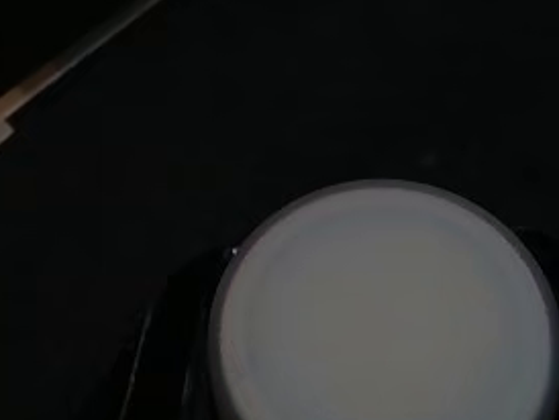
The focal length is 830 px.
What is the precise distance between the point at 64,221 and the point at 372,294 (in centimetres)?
63.6

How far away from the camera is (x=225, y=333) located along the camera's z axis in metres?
0.08

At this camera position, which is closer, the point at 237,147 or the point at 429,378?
the point at 429,378

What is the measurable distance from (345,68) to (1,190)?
30.7 centimetres

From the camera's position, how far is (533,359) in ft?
0.25

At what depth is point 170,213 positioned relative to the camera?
68.9 centimetres

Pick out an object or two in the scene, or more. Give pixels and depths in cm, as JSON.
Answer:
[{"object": "white-capped bottle", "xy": [384, 370], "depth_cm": 7.6}]

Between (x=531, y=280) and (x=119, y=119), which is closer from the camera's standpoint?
(x=531, y=280)

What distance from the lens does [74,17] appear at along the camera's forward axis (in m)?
0.63

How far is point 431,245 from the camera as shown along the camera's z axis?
81 millimetres

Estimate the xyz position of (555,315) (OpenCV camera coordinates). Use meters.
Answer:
(0.026, 0.010, 0.079)

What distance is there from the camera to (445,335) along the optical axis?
77 millimetres

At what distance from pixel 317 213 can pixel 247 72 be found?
0.64m

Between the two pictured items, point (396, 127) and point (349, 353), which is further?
point (396, 127)

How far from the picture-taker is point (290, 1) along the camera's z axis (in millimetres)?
714

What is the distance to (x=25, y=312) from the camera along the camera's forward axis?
0.68 m

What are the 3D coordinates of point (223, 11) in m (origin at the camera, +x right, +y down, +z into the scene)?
(-0.051, -0.176, 0.712)
